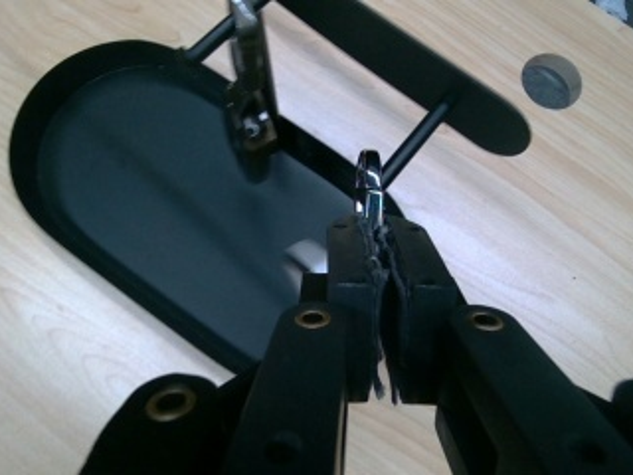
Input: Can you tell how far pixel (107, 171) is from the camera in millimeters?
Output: 316
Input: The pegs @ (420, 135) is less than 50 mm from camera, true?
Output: No
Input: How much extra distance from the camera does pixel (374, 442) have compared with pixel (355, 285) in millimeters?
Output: 202
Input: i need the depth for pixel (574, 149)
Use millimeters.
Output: 324
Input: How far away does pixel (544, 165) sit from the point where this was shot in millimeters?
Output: 321
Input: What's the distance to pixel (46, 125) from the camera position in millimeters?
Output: 320
